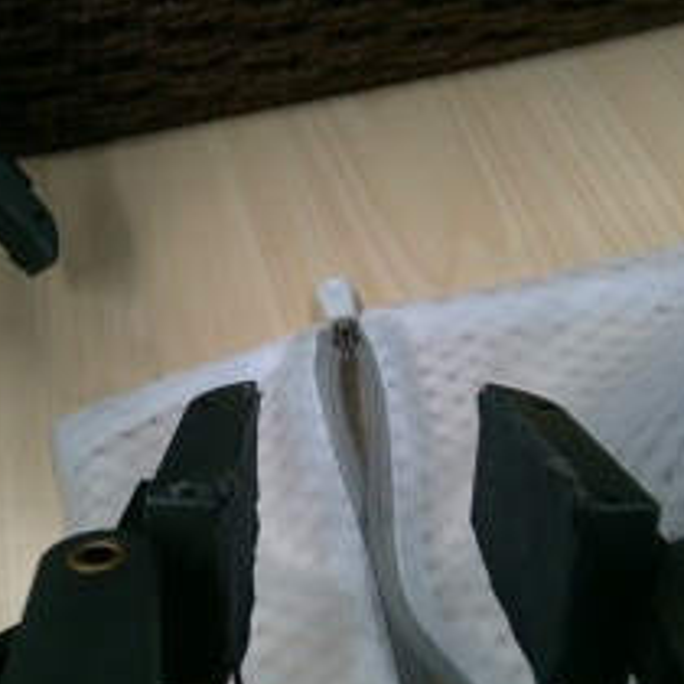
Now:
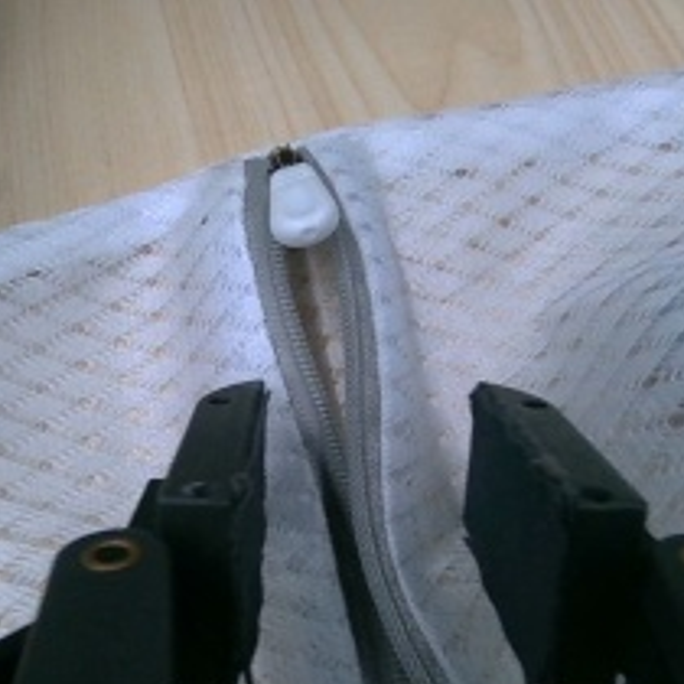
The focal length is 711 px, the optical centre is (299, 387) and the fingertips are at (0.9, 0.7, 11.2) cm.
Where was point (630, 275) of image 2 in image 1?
[587, 411]
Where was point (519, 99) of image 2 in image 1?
[506, 287]
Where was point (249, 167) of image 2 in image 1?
[319, 336]
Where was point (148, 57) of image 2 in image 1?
[243, 251]
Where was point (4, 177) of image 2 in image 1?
[151, 342]
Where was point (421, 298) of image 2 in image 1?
[442, 425]
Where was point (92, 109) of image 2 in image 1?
[208, 291]
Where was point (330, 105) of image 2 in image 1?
[373, 285]
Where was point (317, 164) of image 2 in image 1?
[365, 337]
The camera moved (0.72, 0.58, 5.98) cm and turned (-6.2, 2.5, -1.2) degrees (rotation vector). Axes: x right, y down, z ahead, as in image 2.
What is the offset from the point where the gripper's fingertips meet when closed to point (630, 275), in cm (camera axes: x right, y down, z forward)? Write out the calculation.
Match in image 1: (587, 411)
Lens distortion: small
With the camera's turn undone = (587, 411) rotated by (6.2, -2.5, 1.2) degrees = (552, 340)
Parallax in x = 552 − 630 = -78 px
Pixels from centre = 552 − 299 = 253 px
Depth = (focal length × move right − pixels from centre × move ahead) / parallax = (711 × 0.72 − 253 × 5.98) / (-78) = (511.92 − 1512.94) / (-78) = -1001.02 / (-78) = 12.8 cm
Right of the camera = (x − centre x) × depth / focal length = (630 − 299) × 12.8 / 711 = 6.0 cm
Down from the camera = (y − centre y) × depth / focal length = (275 − 387) × 12.8 / 711 = -2.0 cm
Offset = (right, down, depth) − fingertips = (6.0, -2.0, 12.8) − (0.9, 0.7, 11.2) = (5.1, -2.7, 1.6) cm
Between the fingers? no
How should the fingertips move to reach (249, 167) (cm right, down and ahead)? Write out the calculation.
Match in image 1: (319, 336)
Lens distortion: small
With the camera's turn undone = (319, 336) rotated by (6.2, -2.5, 1.2) degrees = (290, 258)
Parallax in y = 258 − 167 = 91 px
Pixels from centre = 258 − 387 = -129 px
Depth = (focal length × move down − pixels from centre × move ahead) / parallax = (711 × 0.58 − (-129) × 5.98) / 91 = (412.38 − (-771.42)) / 91 = 1183.8 / 91 = 13.0 cm
Right of the camera = (x − centre x) × depth / focal length = (249 − 299) × 13.0 / 711 = -0.9 cm
Down from the camera = (y − centre y) × depth / focal length = (167 − 387) × 13.0 / 711 = -4.0 cm
Offset = (right, down, depth) − fingertips = (-0.9, -4.0, 13.0) − (0.9, 0.7, 11.2) = (-1.8, -4.7, 1.8) cm
Between the fingers? no
